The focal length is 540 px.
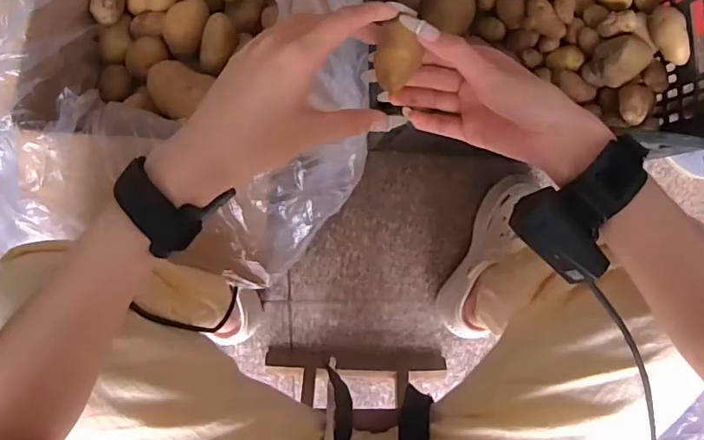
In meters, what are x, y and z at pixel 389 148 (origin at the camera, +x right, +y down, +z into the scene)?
(0.057, -0.108, 0.809)

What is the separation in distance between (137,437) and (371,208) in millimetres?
529

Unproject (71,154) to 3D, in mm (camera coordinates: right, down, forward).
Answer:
(-272, -58, 462)

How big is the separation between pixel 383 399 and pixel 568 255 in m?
0.567

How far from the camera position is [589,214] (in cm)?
31.8

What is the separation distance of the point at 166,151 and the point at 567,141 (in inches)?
9.51

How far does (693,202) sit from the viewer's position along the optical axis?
848 millimetres

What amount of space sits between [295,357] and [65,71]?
0.521 m

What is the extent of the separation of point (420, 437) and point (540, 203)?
0.942 ft

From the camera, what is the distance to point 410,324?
82.0 centimetres

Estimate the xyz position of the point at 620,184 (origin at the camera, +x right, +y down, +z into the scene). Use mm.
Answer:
(165, -19, 300)

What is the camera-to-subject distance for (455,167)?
83.7cm

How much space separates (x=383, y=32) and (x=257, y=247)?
0.248 m

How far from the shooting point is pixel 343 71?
484 mm

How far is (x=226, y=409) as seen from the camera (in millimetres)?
420

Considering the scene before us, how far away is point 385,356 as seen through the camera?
2.660 feet

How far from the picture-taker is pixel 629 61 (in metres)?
0.647

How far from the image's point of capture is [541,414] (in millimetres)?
417
